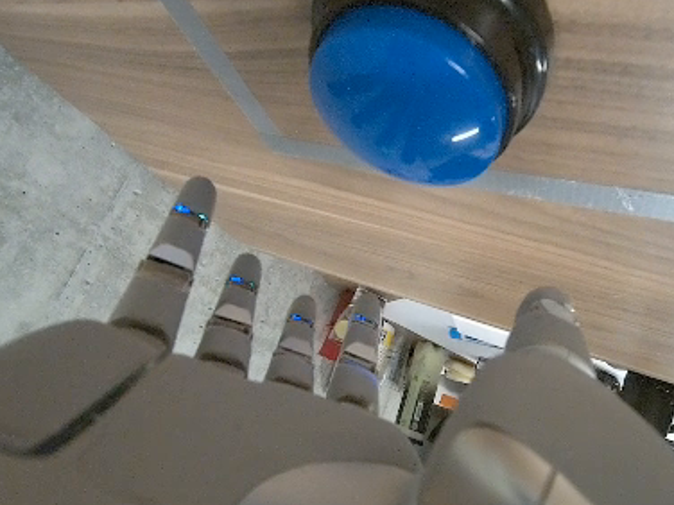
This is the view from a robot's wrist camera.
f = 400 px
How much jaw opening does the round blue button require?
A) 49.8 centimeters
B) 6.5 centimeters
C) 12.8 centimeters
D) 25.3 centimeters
B)
